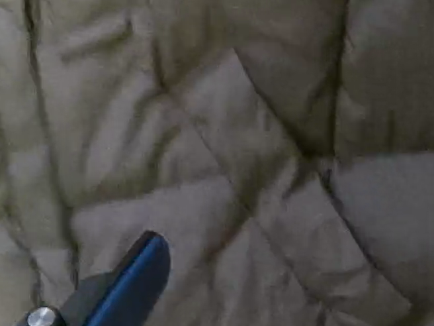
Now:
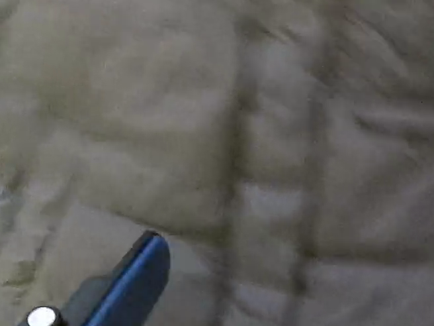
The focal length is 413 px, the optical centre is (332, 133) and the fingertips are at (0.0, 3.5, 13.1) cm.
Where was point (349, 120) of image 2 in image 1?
[54, 58]
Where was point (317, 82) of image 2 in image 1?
[28, 35]
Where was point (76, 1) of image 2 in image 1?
out of view
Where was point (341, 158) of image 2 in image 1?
[53, 97]
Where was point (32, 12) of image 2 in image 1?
out of view
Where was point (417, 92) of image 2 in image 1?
[97, 4]
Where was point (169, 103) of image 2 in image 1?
out of view
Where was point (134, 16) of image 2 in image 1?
out of view
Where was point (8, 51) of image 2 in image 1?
out of view
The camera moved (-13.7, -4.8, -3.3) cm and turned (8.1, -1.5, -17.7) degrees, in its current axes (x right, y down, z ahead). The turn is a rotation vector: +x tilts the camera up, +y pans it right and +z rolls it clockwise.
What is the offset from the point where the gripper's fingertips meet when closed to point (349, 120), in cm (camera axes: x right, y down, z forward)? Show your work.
In image 1: (54, 58)
Lens distortion: too large to triangulate
Estimated depth ≈ 22.1 cm
Right of the camera = (x - centre x) × depth / focal length = (349 - 332) × 22.1 / 413 = 0.9 cm
Down from the camera = (y - centre y) × depth / focal length = (120 - 133) × 22.1 / 413 = -0.7 cm
From the fingertips = (right, down, depth) - fingertips = (0.9, -0.7, 22.1) - (0.0, 3.5, 13.1) = (0.9, -4.2, 9.0) cm
Between the fingers? no
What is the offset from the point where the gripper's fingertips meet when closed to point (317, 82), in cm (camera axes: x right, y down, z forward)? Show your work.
In image 1: (28, 35)
Lens distortion: too large to triangulate
Estimated depth ≈ 22.1 cm
Right of the camera = (x - centre x) × depth / focal length = (317 - 332) × 22.1 / 413 = -0.8 cm
Down from the camera = (y - centre y) × depth / focal length = (82 - 133) × 22.1 / 413 = -2.7 cm
From the fingertips = (right, down, depth) - fingertips = (-0.8, -2.7, 22.1) - (0.0, 3.5, 13.1) = (-0.8, -6.2, 9.0) cm
Between the fingers? no
